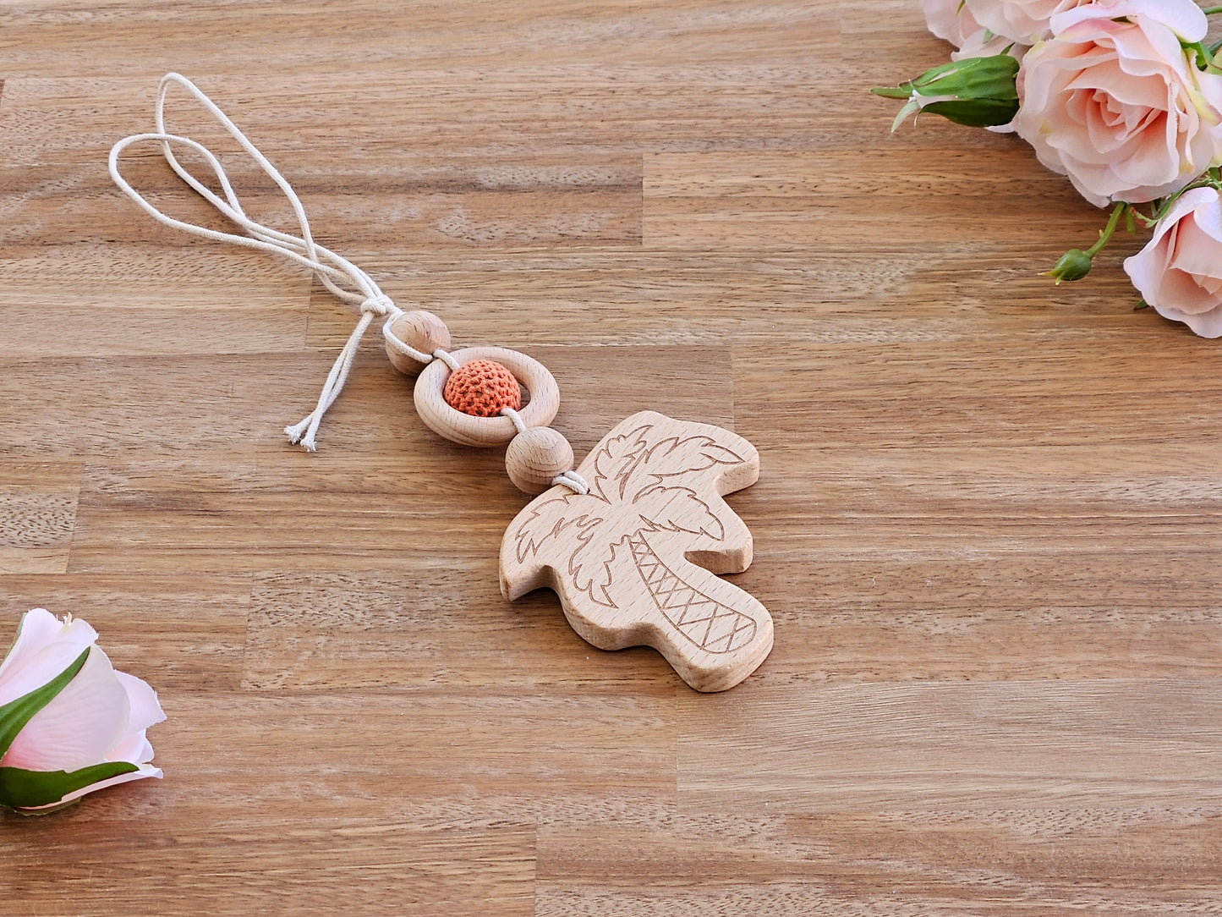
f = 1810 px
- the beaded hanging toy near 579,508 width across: 7 cm.
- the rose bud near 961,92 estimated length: 5 cm.
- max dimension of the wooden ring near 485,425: 4 cm.
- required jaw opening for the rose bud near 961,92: 2 cm.
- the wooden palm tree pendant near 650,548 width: 8 cm.
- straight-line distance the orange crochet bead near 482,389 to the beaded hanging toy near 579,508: 5 cm.
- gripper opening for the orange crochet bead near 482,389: 2 cm.
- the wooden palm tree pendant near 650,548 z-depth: 52 cm.
